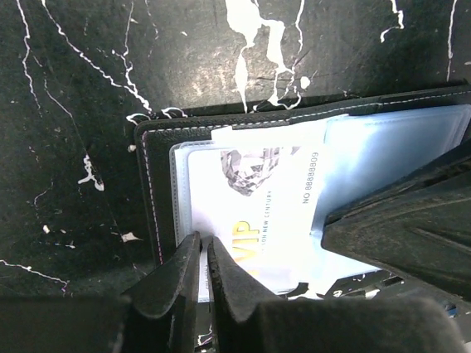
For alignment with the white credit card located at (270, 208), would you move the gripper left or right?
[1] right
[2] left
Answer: 1
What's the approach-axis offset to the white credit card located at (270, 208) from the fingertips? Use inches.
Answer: 0.3 in
